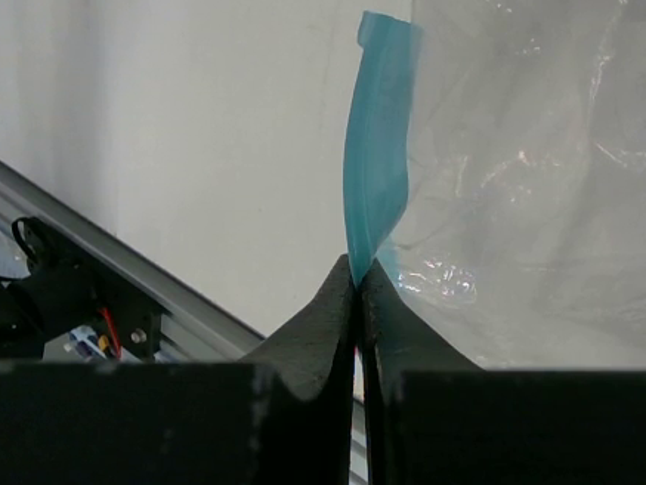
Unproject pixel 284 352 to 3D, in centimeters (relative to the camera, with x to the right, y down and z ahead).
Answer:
(-0.6, 1.6, 8.7)

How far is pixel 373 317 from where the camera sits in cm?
10.2

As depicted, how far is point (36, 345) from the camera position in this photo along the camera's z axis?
1.644 feet

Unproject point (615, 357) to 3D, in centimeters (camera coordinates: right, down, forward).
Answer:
(15.0, 5.9, 28.7)

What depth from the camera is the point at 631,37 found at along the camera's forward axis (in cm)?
23.5

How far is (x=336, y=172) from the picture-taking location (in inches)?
14.08

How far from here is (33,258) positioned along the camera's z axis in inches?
23.73

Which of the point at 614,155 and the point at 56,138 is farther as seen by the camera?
the point at 56,138

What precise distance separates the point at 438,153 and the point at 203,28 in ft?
0.62

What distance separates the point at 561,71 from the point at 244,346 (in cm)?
31.6

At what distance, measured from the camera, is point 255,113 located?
1.249 ft

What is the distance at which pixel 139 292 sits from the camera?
51.9 cm

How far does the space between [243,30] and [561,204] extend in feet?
0.73

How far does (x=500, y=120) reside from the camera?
0.28 m

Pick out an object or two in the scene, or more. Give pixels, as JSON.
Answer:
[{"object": "clear zip-top bag", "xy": [621, 123]}]

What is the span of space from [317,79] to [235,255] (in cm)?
15.9

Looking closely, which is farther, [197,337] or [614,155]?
[197,337]

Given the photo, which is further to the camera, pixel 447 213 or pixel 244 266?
pixel 244 266
